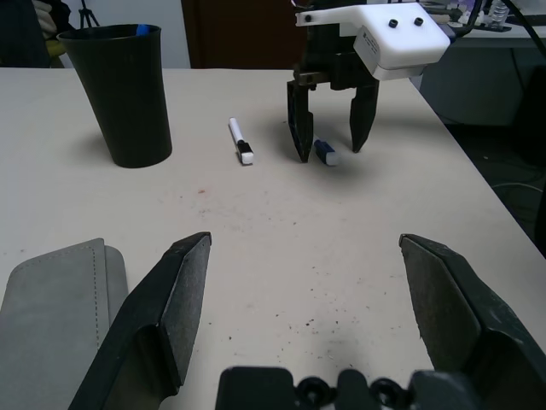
Point (346, 176) sits 30 cm from the camera.
The depth of point (336, 125) is 40 cm.
The depth at point (135, 252) is 23 cm.
Ranking point (149, 15) and point (446, 257) by depth, the farther comes out as point (149, 15).
The distance separating point (346, 176) and point (149, 15) is roughly 240 cm.
Point (101, 246) sits 19 cm from the camera.
Point (79, 15) has a depth from the camera of 208 cm.
